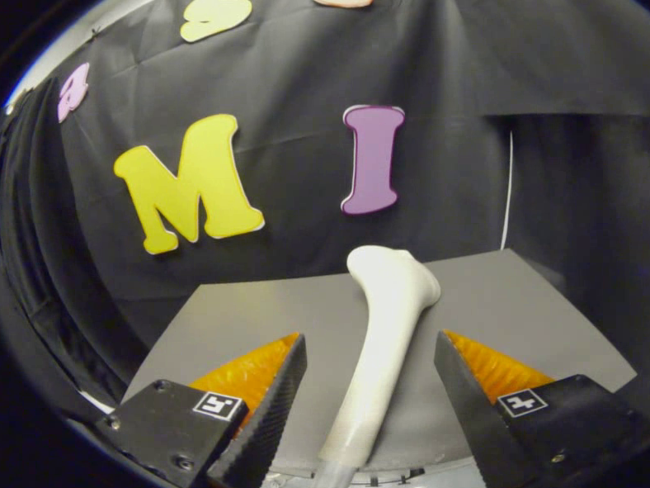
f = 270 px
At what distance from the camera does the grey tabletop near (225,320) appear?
34.1 centimeters
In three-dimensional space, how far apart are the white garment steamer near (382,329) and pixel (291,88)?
56.5 centimeters
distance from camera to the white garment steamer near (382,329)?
21.7 centimeters
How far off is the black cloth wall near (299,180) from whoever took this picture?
60.0 centimeters
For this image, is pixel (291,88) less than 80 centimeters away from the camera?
yes
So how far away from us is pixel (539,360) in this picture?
16.0 centimeters
